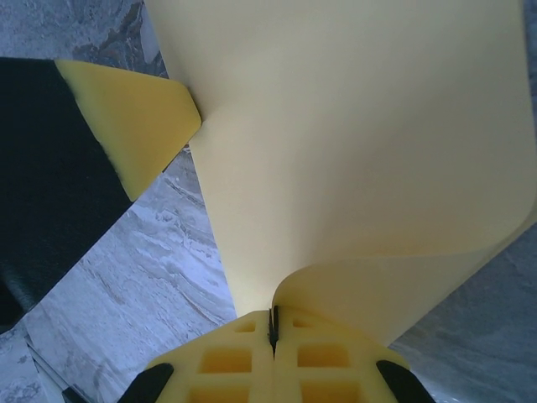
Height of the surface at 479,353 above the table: 0.0 cm
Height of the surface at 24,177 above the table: 5.4 cm
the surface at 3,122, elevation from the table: 5.4 cm
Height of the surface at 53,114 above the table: 4.6 cm
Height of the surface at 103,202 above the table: 4.1 cm
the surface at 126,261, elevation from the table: 0.0 cm
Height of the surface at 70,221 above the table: 4.9 cm
